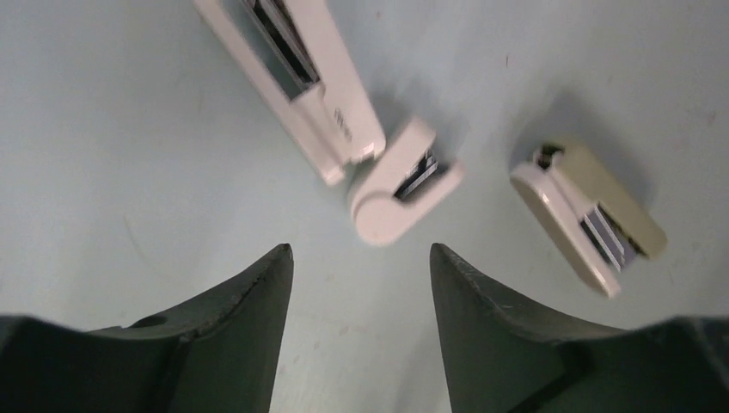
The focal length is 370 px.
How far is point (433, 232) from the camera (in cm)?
22.5
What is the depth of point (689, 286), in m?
0.270
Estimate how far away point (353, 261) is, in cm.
22.1
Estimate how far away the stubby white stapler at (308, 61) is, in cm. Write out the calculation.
Physical size ≈ 4.3 cm
Edge pixels: (262, 96), (340, 38)
Size in the image = √((340 - 262)² + (96 - 38)²) = 97 px
Distance from the camera = focal length × physical size / size in the image = 370 × 4.3 / 97 = 16.4 cm
